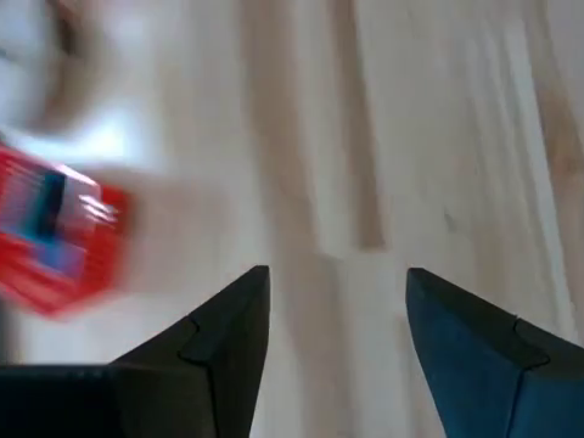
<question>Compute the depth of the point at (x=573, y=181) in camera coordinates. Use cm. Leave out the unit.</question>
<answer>20.0</answer>
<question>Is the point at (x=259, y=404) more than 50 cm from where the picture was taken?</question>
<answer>Nope</answer>
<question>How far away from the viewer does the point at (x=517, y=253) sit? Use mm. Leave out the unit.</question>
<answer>211</answer>
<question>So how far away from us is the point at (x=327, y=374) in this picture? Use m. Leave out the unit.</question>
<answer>0.260</answer>
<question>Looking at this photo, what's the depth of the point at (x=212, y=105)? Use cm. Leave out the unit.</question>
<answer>31.6</answer>
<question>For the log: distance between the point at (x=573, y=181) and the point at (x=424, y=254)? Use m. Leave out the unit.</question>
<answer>0.086</answer>
